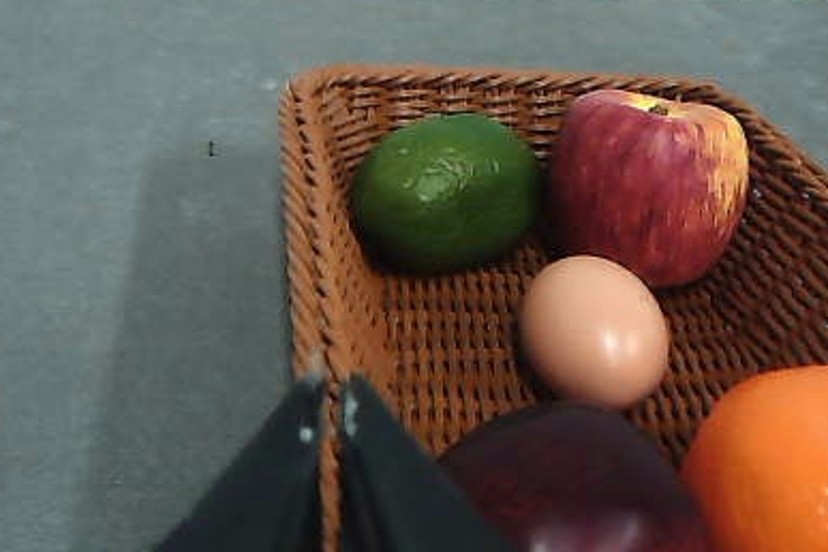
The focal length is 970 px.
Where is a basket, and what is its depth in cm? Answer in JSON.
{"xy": [814, 283], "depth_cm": 33.1}
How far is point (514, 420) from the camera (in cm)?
22.2
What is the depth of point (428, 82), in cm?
41.3
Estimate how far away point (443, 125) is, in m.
0.363
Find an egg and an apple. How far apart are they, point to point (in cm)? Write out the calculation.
Egg: pixel (595, 330), depth: about 29.2 cm
Apple: pixel (647, 170), depth: about 33.8 cm
Gap across the image: about 5.7 cm
Depth gap = 33.8 - 29.2 = 4.6 cm
Distance = sqrt(gap across the image^2 + depth gap^2) = sqrt(5.7^2 + 4.6^2) = 7.3 cm
